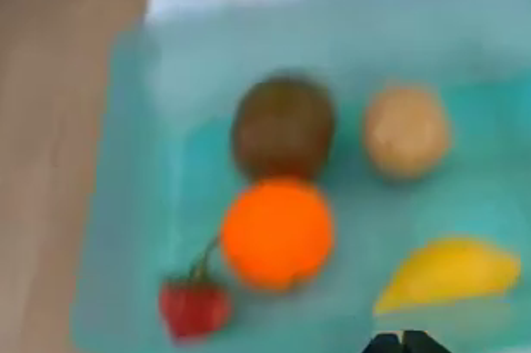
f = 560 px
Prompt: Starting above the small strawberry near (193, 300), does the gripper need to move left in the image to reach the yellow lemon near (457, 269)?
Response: No

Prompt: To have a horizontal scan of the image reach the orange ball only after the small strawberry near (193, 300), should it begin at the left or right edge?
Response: Left

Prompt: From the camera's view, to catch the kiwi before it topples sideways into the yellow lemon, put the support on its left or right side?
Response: Right

